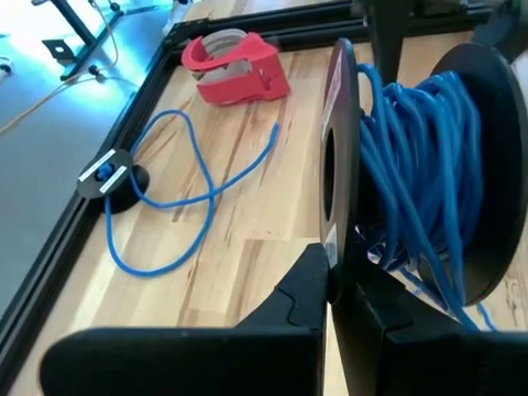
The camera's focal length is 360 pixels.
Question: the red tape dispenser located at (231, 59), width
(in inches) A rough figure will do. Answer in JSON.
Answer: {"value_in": 4}

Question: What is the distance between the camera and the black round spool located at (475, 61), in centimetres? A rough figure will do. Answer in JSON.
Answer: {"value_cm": 11}

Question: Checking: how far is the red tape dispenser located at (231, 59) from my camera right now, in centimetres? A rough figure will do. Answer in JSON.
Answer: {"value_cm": 40}

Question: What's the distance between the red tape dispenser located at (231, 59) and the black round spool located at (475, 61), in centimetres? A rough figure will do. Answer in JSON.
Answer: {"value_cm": 34}

